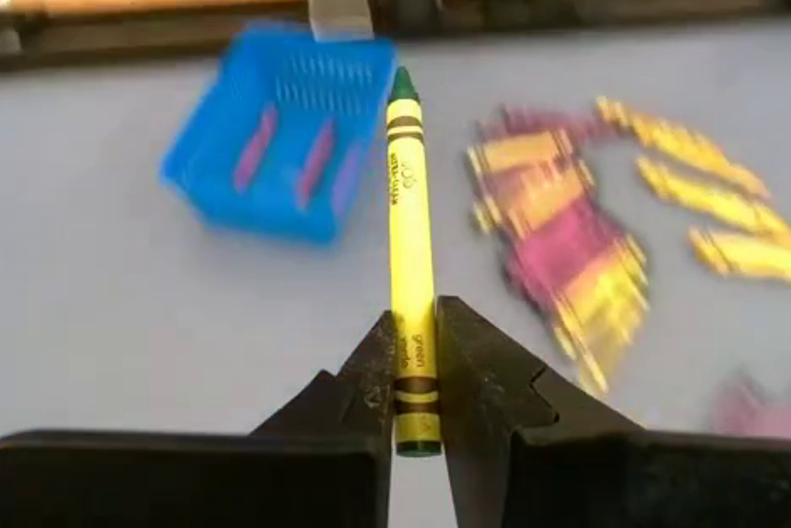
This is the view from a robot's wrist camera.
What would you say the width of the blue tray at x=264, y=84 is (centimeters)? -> Something like 11.6 cm.
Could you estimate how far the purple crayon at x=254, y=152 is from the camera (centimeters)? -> Depth: 38.8 cm.
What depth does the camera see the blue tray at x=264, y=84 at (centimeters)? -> About 41.9 cm from the camera.
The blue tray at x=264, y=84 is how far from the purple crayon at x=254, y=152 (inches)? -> It comes to 2.5 in.
